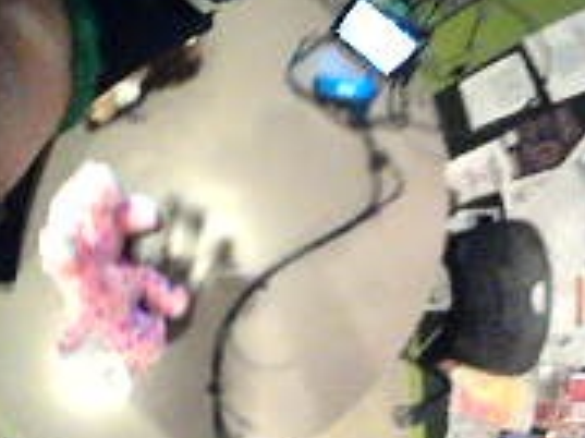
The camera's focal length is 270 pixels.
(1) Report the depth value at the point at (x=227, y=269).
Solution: 26 centimetres
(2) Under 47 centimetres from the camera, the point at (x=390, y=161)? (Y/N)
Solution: Y
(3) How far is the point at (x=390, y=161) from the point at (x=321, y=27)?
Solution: 24 centimetres
